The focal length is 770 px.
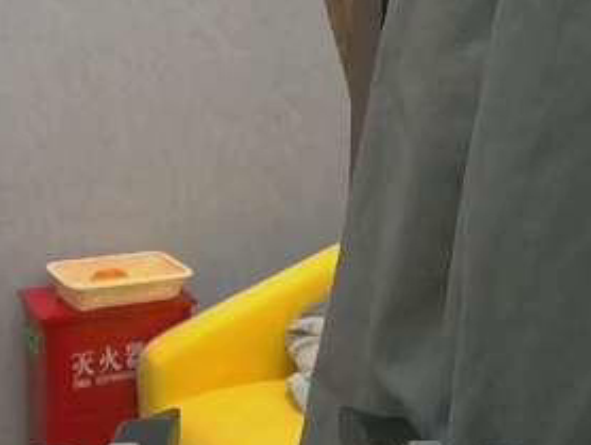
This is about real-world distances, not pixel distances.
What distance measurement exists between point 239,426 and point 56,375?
43.0cm

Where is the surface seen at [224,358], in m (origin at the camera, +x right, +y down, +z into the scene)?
(-0.157, 0.298, 1.692)

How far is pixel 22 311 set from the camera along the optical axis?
69.07 inches

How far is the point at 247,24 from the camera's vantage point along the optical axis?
1987 millimetres

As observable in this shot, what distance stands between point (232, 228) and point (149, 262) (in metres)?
0.312

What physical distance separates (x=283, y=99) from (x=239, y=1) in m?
0.285

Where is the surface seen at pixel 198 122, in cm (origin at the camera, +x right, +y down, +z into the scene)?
(-24.6, -25.4, 195.4)

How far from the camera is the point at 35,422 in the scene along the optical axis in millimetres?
1700

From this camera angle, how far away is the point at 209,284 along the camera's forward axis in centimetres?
204.1

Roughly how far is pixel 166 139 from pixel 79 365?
0.604 meters

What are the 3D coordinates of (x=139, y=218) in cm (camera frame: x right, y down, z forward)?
(-38.9, -1.1, 190.3)

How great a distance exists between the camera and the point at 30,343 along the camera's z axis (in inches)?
65.71

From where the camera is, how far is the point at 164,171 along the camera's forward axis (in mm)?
1925

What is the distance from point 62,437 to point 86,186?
583 millimetres

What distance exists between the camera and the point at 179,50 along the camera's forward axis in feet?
6.203

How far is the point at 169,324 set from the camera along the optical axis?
1.727 metres

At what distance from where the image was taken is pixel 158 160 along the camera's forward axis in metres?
1.909
